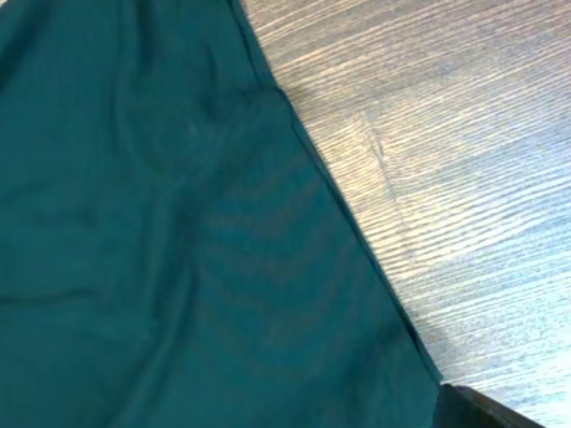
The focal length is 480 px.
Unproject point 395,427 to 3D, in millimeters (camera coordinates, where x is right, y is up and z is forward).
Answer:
(65, -130, 297)

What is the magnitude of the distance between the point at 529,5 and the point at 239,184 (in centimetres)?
19.1

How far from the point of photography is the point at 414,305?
301 millimetres

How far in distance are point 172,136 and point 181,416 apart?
18.4cm

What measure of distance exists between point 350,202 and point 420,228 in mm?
43

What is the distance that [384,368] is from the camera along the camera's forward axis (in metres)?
0.298

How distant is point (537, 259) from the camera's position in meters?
0.298

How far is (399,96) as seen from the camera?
0.971 ft

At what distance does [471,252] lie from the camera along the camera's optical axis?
29.9cm

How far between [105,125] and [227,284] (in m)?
0.130

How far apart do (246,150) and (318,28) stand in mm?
84

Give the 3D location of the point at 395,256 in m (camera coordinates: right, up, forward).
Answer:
(0.065, -0.026, 0.300)

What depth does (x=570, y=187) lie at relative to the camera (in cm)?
29.6

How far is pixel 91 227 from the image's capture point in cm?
30.2

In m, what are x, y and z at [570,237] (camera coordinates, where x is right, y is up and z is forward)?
(0.160, -0.014, 0.297)

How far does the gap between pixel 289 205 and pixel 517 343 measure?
15.7cm

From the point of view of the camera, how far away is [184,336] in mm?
302

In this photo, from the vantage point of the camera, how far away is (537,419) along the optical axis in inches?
11.87
